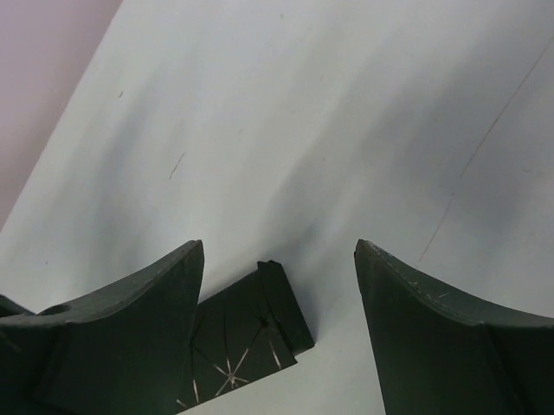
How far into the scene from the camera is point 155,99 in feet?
1.073

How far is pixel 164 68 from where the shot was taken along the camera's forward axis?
330mm

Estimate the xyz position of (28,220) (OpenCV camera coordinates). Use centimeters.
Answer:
(-32.2, 1.4, 42.6)

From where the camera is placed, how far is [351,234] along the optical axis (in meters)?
0.194

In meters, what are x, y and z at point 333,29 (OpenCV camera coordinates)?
(0.036, -0.123, 0.230)

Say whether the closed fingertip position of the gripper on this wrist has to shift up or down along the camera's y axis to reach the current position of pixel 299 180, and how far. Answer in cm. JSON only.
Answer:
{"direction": "up", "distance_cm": 3.6}

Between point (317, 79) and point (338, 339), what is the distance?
16.5 centimetres

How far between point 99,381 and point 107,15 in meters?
0.501

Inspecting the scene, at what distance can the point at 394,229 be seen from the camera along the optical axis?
0.182 meters

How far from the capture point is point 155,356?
9.5 cm

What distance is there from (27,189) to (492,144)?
0.525m

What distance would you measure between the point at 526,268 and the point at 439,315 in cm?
10.6

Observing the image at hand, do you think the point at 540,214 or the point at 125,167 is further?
the point at 125,167

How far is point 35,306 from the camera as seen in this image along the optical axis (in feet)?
1.219

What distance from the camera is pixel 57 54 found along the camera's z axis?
42.5 cm

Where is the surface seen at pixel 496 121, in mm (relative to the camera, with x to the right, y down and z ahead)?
(106, -44, 165)

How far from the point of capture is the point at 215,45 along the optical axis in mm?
294

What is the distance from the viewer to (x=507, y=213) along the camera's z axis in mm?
155

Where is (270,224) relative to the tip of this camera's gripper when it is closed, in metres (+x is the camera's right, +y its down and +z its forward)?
(-0.006, -0.007, 0.076)

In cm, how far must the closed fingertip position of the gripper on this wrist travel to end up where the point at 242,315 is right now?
5.9

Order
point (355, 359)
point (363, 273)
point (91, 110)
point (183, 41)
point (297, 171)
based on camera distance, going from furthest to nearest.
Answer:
point (91, 110), point (183, 41), point (297, 171), point (355, 359), point (363, 273)

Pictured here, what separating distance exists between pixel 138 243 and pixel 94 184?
10.8 cm

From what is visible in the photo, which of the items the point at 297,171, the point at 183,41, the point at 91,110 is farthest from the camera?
the point at 91,110

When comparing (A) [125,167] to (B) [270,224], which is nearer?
(B) [270,224]

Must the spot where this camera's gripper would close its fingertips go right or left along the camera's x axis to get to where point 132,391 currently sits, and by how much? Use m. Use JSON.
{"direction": "left", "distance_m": 0.035}

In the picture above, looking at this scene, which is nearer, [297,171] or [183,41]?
[297,171]

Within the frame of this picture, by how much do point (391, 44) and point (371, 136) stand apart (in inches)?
2.32
